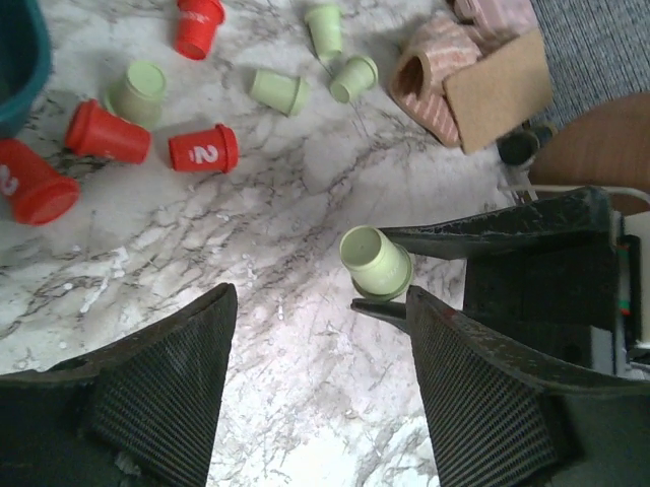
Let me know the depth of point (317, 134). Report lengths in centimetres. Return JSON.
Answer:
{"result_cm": 37.3}
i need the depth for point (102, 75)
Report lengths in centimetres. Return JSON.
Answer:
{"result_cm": 27.4}
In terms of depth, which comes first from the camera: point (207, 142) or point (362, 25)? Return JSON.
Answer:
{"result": "point (207, 142)"}
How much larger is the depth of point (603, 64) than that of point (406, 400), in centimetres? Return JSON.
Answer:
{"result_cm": 20.6}
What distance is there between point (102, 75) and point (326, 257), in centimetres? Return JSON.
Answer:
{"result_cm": 21.7}
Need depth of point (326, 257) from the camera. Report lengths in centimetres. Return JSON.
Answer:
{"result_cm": 35.0}
